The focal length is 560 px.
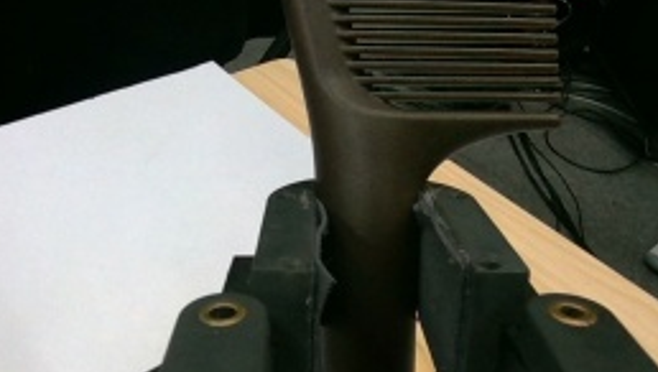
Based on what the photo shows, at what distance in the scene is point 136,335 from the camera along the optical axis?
30.5 centimetres

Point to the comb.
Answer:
(432, 6)

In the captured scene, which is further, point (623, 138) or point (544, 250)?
point (623, 138)

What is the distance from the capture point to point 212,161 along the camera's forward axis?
1.394 feet

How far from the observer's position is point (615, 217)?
54.63 inches

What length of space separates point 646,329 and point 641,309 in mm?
17

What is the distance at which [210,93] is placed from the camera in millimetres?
495

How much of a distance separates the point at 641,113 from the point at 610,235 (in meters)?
0.41

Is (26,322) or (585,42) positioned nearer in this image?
(26,322)

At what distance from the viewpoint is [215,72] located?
52.1 cm

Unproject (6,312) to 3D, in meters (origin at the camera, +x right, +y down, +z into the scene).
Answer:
(-0.184, 0.072, 0.310)

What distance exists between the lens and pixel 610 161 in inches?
61.46

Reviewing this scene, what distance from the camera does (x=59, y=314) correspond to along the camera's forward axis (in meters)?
0.31

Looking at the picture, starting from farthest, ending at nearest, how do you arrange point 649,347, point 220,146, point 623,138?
point 623,138, point 220,146, point 649,347

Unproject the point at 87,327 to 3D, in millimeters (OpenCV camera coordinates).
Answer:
(-135, 79, 307)

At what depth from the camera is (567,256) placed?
0.40m

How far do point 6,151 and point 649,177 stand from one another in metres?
1.57

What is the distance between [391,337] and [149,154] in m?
0.37
